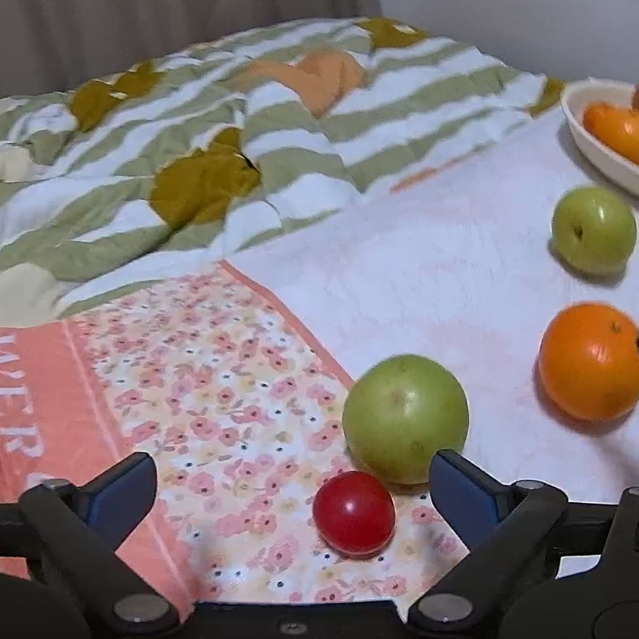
With the camera turned upside down around its lens axis, which side of the green apple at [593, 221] would the green fruit at [405, 411] be on, left or right?
a) left
b) right
b) right
If you flipped this picture across its horizontal axis, on which side of the green apple would the green fruit at [405, 411] be: left or right?
a) right
b) left
b) left
If the photo is rotated 90 degrees clockwise, which ends up farther right: the green fruit at [405, 411] or the red fruit at [351, 508]?
a) the red fruit
b) the green fruit
b) the green fruit
If fog creeps into the image from the top edge, which of the green fruit at [405, 411] or the red fruit at [351, 508] is swallowed first?
a) the red fruit
b) the green fruit
b) the green fruit
